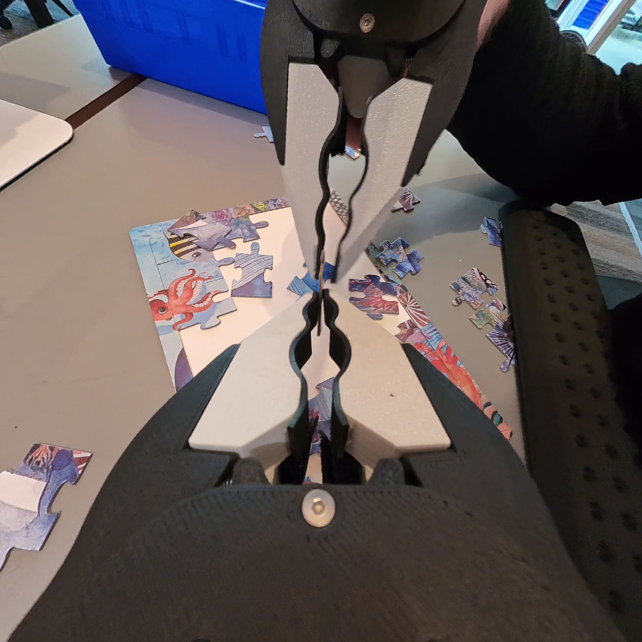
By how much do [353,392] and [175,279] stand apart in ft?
0.69

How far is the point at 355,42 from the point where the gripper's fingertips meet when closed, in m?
0.11

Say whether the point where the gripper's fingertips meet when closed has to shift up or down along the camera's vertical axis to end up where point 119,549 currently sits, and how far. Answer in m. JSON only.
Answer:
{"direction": "down", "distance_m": 0.053}

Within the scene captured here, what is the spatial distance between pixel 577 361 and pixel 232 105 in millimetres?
491

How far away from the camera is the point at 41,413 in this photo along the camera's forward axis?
0.17m

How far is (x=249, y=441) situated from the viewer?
0.210 feet

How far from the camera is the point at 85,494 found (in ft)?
0.51

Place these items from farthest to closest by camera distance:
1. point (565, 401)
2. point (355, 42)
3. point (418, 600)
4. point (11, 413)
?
point (565, 401)
point (11, 413)
point (355, 42)
point (418, 600)

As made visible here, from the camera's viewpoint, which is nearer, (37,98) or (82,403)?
(82,403)

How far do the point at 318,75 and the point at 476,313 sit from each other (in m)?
0.23

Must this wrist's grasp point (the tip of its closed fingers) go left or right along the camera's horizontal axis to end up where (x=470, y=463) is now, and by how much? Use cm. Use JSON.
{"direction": "right", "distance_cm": 3.3}

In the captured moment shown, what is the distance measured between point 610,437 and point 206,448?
0.28m

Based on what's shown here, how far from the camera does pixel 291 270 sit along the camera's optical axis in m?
0.25

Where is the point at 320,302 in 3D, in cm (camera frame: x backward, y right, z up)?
(-13.8, 0.0, 1.0)

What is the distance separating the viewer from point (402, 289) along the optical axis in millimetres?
263

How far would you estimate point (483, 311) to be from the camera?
0.27m

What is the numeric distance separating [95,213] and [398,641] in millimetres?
336

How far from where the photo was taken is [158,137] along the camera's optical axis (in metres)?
0.31

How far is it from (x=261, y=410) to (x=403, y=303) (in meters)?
0.21

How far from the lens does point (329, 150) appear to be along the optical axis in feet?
0.46

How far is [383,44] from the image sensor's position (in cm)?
11.5

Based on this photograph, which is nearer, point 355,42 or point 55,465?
point 355,42

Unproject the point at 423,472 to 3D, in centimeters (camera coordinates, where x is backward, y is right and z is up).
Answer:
(-5.8, 2.2, -3.3)

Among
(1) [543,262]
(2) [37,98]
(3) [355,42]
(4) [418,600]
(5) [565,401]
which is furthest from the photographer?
(2) [37,98]

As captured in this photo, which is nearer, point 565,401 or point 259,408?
point 259,408

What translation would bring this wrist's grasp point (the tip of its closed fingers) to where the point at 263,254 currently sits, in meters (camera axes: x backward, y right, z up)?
(-0.106, -0.055, 0.048)

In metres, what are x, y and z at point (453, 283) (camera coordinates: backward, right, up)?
(-0.276, 0.136, 0.038)
